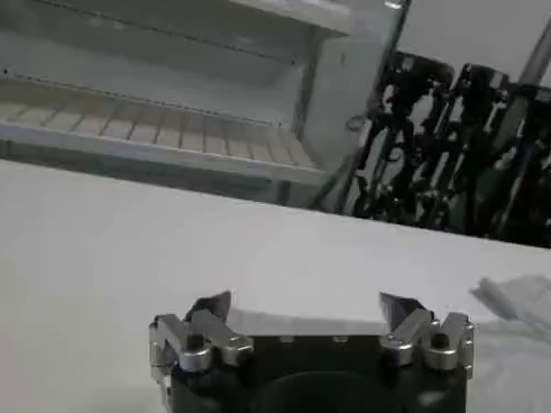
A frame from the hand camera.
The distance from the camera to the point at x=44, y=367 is 25.0 cm.
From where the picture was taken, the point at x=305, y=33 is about 114.2 cm away.
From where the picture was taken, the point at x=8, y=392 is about 23.1 cm away.
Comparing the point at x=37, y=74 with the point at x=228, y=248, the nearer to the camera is the point at x=228, y=248.
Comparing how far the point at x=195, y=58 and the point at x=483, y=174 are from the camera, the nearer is the point at x=195, y=58.
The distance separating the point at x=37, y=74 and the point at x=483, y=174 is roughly 153.7 cm.
